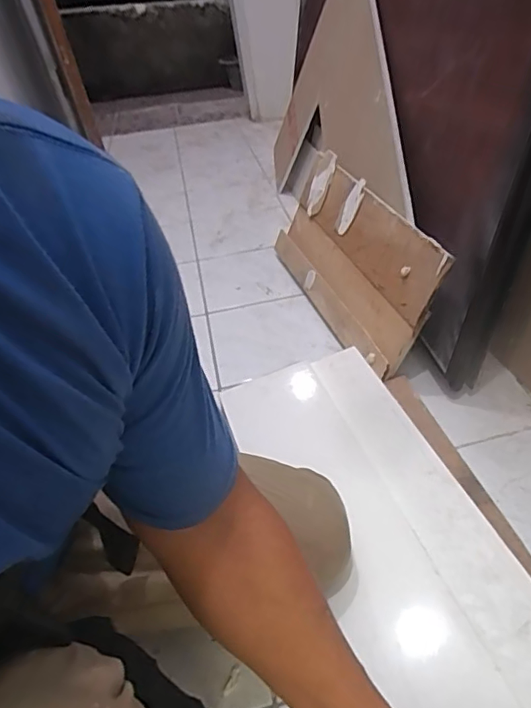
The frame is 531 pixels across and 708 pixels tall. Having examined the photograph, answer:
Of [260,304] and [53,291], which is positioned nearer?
[53,291]

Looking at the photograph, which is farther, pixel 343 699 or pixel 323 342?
pixel 323 342

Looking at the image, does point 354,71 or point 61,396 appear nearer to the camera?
point 61,396

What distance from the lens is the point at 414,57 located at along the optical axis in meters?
1.021

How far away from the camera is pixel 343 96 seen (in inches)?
54.13

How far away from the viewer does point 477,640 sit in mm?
503

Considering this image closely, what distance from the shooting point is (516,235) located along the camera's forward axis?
0.769 m

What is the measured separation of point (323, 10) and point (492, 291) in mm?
1065

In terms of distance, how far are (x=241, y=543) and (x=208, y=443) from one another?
0.094m

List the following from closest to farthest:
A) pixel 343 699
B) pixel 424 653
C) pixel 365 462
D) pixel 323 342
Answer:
pixel 343 699 < pixel 424 653 < pixel 365 462 < pixel 323 342

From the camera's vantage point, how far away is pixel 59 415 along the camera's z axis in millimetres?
246

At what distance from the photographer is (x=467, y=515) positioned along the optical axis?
638mm

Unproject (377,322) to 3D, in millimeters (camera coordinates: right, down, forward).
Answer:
(217, -53, 971)

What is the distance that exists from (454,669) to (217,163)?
77.49 inches

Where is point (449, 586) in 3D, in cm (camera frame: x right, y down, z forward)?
(22.1, 28.1, 57.1)

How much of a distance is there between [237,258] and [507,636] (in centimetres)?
118.1

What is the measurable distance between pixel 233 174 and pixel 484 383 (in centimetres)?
141.1

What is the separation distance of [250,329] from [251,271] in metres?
0.259

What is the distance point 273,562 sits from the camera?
38.1 cm

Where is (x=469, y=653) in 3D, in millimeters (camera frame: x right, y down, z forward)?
(217, 322, 497)

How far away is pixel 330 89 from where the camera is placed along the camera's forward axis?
144.2 centimetres

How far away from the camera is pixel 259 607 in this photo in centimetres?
37.0

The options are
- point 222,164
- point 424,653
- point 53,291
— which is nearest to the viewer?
point 53,291
